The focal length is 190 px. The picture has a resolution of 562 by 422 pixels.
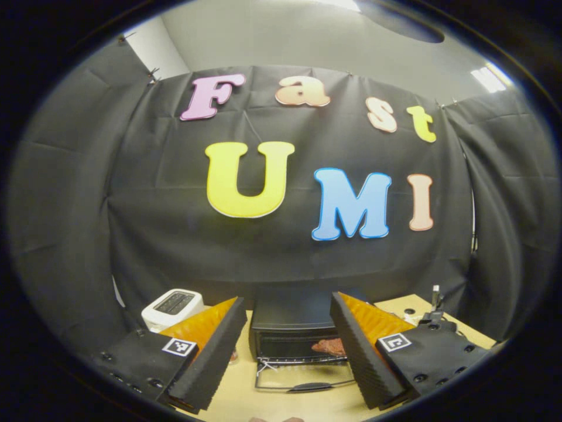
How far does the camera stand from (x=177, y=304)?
1.459 ft

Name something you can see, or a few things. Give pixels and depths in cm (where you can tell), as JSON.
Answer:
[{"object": "wooden desk", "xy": [463, 327]}, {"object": "black electric oven", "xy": [291, 329], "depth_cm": 34.7}, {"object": "white toaster", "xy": [171, 306], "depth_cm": 42.3}]

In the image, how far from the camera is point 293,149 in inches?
28.07

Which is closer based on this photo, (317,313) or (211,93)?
(317,313)

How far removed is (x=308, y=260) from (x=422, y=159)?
33.29 inches

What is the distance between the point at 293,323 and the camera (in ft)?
1.210

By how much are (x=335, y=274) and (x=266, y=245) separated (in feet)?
1.079

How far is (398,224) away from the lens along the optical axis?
75.1 cm

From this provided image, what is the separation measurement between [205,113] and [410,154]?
102.4 centimetres

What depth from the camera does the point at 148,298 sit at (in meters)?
0.659

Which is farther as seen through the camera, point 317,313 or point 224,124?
point 224,124

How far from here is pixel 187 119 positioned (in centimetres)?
69.2

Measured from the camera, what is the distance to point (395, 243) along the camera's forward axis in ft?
2.465

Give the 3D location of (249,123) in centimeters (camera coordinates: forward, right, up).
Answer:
(70.6, -13.5, 42.1)

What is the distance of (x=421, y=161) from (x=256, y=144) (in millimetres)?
849

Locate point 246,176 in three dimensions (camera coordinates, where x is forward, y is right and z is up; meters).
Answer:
(0.710, -0.136, 0.155)

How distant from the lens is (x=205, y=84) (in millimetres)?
691
